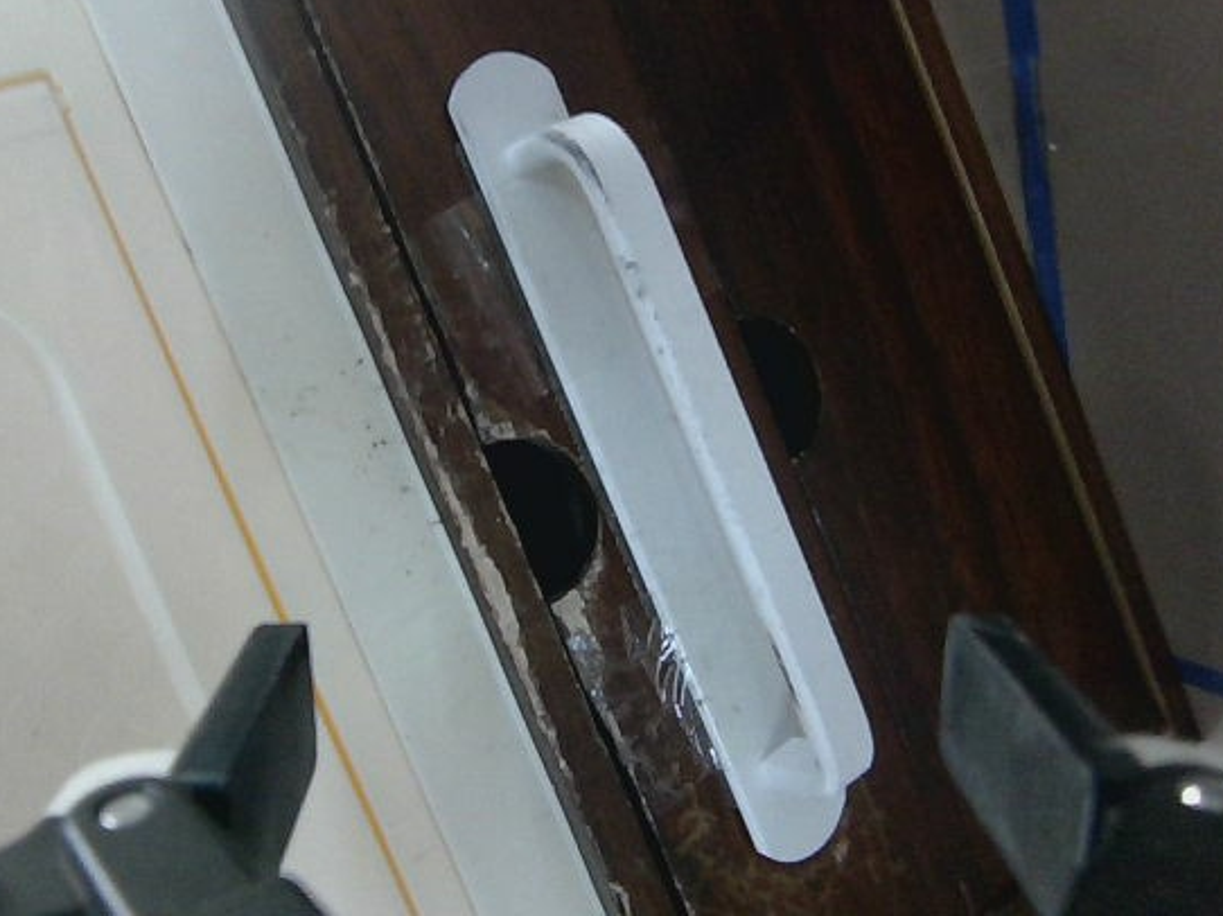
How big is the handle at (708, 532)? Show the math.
True span ≈ 20.6 cm
Opposite edges: (513, 55), (832, 833)
Apparent span = √((832 - 513)² + (833 - 55)²) = 841 px
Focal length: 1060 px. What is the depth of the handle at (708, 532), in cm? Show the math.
Depth = focal length × true span / apparent span = 1060 × 20.6 / 841 = 26.0 cm
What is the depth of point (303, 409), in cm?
22.5
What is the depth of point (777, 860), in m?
0.261
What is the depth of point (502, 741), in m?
0.237
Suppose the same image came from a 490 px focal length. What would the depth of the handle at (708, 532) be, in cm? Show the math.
Depth = focal length × true span / apparent span = 490 × 20.6 / 841 = 12.0 cm
